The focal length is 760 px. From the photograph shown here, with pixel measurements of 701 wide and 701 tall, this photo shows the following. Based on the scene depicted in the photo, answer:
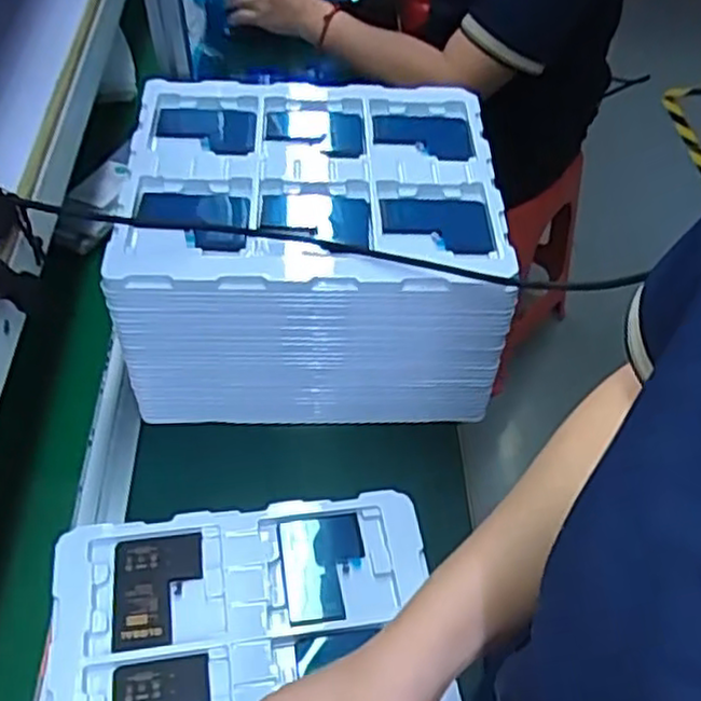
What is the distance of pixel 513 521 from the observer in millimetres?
382

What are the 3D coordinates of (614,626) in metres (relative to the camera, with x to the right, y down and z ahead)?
(0.083, 0.087, 0.229)

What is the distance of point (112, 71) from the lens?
1.029 metres

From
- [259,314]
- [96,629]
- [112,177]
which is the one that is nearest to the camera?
[96,629]

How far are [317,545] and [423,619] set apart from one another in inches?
9.41

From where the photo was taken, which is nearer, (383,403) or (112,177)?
(383,403)

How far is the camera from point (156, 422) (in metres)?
0.702

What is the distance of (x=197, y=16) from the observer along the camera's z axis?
1.173 m

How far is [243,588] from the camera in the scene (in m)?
0.563

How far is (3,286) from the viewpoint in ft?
1.641

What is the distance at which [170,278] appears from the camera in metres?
0.584

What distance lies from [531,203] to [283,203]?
815 mm

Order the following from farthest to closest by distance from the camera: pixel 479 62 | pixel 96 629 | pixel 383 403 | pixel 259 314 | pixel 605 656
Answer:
pixel 479 62 > pixel 383 403 > pixel 259 314 > pixel 96 629 > pixel 605 656

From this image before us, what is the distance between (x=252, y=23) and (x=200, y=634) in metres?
0.857

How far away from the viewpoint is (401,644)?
35.7cm

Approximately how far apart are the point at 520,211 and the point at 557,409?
57.2cm

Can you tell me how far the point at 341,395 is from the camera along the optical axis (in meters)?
0.678

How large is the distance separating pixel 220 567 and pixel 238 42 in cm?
80.2

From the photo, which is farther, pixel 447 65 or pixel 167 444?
pixel 447 65

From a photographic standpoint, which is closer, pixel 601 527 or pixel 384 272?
pixel 601 527

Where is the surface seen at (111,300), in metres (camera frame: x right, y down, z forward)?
(-0.183, -0.036, 0.596)

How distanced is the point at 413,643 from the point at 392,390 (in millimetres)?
336

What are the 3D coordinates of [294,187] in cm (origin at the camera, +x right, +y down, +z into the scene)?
(-4.7, -13.6, 66.4)
